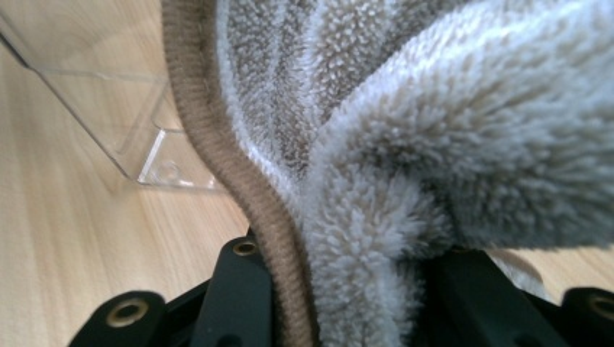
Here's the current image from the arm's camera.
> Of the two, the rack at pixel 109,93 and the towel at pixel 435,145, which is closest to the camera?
towel
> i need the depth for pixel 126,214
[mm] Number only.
172
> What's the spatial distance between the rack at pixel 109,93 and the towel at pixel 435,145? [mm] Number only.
238
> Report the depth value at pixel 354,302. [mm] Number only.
62
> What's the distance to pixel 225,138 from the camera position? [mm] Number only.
71
